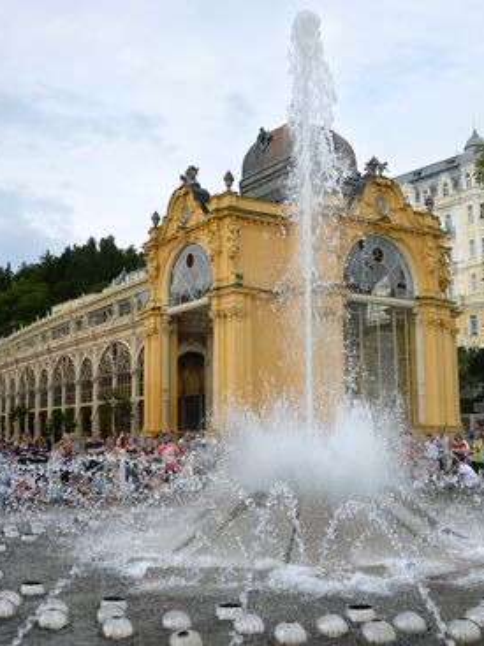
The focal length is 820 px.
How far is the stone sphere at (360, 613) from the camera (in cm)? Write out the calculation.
Opposite edges: (345, 616), (375, 610)
Real size ≈ 28.9 cm
Apparent size = √((375 − 345)² + (616 − 610)²) = 31 px
Depth = focal length × real size ÷ apparent size = 820 × 28.9 ÷ 31 = 764.5 cm
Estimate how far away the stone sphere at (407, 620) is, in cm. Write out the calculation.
Opposite edges: (392, 622), (426, 622)
Real size ≈ 31.7 cm
Apparent size = 426 − 392 = 34 px
Depth = focal length × real size ÷ apparent size = 820 × 31.7 ÷ 34 = 764.5 cm
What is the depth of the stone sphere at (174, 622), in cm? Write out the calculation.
Opposite edges: (160, 621), (191, 621)
Real size ≈ 30.1 cm
Apparent size = 191 − 160 = 31 px
Depth = focal length × real size ÷ apparent size = 820 × 30.1 ÷ 31 = 796.2 cm
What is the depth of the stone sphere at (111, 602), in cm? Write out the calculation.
Opposite edges: (99, 603), (127, 606)
Real size ≈ 28.8 cm
Apparent size = √((127 − 99)² + (606 − 603)²) = 28 px
Depth = focal length × real size ÷ apparent size = 820 × 28.8 ÷ 28 = 843.4 cm
